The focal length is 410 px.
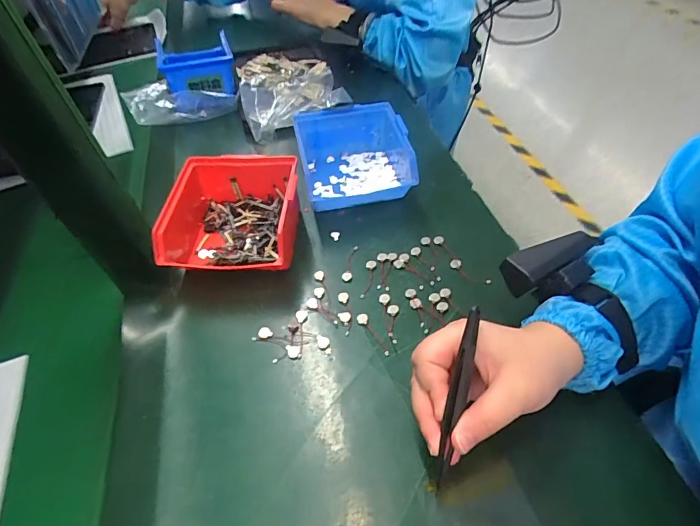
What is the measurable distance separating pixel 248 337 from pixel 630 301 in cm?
30.7

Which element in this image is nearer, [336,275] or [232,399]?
[232,399]

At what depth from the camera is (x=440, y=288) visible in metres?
0.393

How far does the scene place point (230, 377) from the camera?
1.132 feet

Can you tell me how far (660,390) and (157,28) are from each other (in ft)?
3.524

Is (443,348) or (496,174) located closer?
(443,348)

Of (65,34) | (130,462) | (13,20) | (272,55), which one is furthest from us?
(272,55)

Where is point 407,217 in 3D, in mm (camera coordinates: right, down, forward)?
(64, -51, 463)

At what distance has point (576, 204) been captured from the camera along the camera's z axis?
1.322m

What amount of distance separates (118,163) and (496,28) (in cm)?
64.7

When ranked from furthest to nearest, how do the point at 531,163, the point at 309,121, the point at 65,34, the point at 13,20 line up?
the point at 531,163 > the point at 309,121 > the point at 65,34 > the point at 13,20

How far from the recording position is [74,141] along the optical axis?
11.39 inches

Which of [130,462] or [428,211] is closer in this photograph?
[130,462]

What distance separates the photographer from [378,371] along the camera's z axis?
0.345 m

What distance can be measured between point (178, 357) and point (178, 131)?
378mm

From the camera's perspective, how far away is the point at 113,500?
0.947ft

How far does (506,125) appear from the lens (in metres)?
1.590

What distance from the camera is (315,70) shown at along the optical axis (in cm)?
64.2

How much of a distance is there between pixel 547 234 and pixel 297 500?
125.9 cm

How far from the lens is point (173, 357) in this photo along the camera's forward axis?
1.166 feet

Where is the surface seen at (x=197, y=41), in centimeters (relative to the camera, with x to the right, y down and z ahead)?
(-33.9, -49.3, 92.1)

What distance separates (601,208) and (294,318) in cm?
126.9

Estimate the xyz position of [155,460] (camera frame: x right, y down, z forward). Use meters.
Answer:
(-0.141, 0.143, 0.300)
